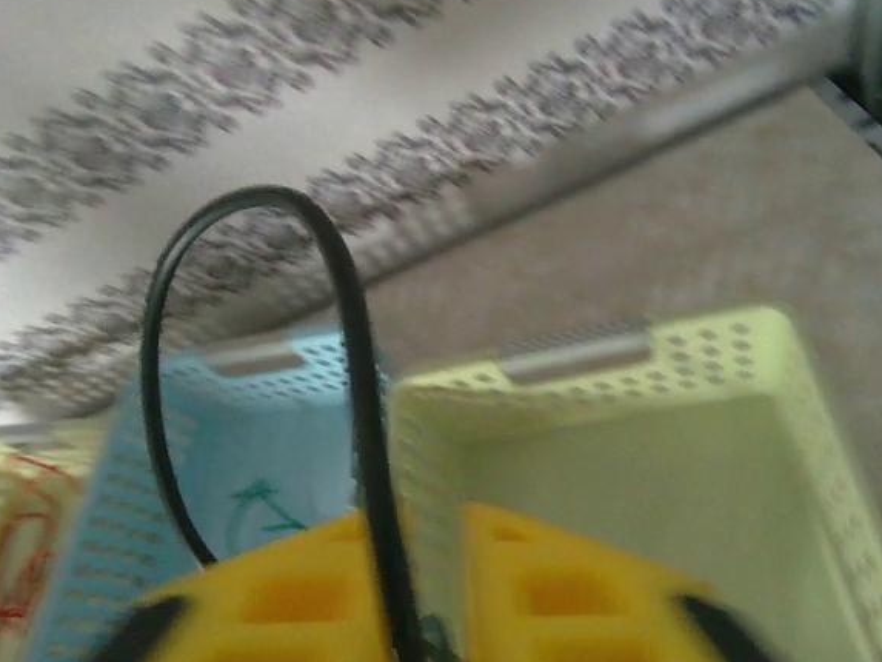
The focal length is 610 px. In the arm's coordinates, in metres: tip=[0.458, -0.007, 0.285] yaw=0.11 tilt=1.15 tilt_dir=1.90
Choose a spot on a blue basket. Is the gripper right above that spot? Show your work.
Blue basket: at (97, 559)
Where the gripper would land: (432, 532)
Offset right in the picture ≈ -0.332 m
Offset up in the picture ≈ 0.075 m, ignoring height (the point only appears below the landing spot because of the viewpoint)
Picture right, in the arm's axes = (cos(yaw), sin(yaw)) = (cos(0.11), sin(0.11)) = (0.994, 0.110)
Picture up, in the arm's axes = (-sin(yaw), cos(yaw)) = (-0.110, 0.994)
Move = offset right × picture right + offset up × picture up = -0.332 × (0.994, 0.110) + 0.075 × (-0.110, 0.994) = (-0.338, 0.038) m
Goal = tip + move = (0.458, -0.007) + (-0.338, 0.038) = (0.120, 0.031) m
Length of the move = √((-0.338)² + 0.038²) = 0.340 m
Lined up (within 0.02 m)? 0.340 ≥ 0.02, so no
